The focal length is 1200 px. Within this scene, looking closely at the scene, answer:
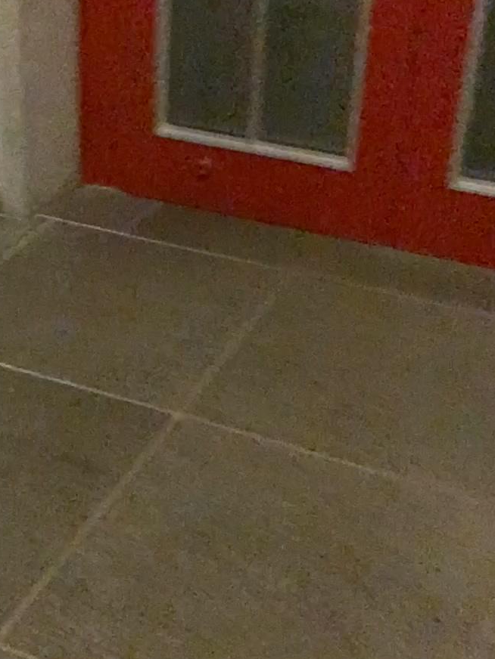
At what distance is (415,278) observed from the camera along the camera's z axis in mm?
2964

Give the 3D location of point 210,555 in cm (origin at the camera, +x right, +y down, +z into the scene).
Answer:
(-6, 38, 206)

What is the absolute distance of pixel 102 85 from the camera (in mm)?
3183

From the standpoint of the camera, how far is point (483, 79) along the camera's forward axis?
2.83 metres

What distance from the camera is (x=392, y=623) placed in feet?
6.38

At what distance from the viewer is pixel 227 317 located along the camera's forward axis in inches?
108

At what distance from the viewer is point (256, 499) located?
86.4 inches

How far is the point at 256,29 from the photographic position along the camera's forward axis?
9.79 feet

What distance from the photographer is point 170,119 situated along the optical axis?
10.5 feet

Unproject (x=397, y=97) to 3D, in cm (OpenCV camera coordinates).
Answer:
(36, -56, 291)

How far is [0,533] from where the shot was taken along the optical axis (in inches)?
81.2

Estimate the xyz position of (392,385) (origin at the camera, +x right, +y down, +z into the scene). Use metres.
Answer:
(0.30, 0.12, 2.54)
